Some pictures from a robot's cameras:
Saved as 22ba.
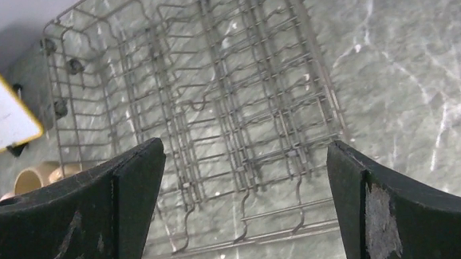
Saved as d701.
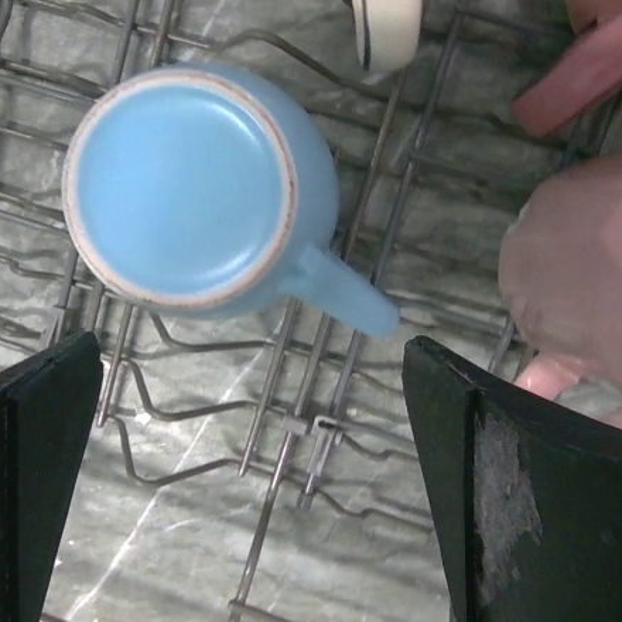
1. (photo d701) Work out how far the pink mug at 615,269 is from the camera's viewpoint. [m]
roughly 0.136 metres
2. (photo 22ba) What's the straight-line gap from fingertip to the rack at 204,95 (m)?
roughly 0.373 metres
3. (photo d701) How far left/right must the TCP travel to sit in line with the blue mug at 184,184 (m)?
0.018 metres to the left
